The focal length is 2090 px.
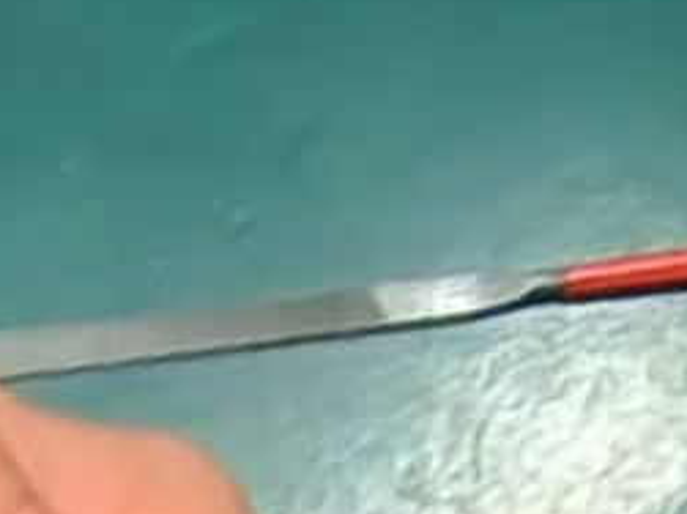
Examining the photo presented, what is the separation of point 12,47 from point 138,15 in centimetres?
2.1

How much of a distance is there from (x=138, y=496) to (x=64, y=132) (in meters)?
0.164

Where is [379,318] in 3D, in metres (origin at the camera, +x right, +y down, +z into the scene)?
(0.005, 0.009, 0.311)

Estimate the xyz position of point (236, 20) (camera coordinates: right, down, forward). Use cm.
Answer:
(-1.7, -3.8, 33.2)

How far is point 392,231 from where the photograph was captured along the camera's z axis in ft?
1.044

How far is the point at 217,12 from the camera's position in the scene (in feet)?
1.090

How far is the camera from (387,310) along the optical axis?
31.1cm

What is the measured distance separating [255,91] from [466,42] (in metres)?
0.035

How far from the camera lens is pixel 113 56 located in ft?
1.077

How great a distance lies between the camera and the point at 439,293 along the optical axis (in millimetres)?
312

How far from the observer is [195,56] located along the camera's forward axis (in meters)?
0.329

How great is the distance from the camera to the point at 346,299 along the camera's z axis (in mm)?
311

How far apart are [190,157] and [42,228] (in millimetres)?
25

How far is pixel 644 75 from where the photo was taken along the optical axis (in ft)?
1.095

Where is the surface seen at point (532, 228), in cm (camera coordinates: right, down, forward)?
(2.9, -0.4, 32.0)

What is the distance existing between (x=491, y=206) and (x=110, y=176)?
58 millimetres

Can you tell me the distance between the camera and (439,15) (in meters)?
0.336
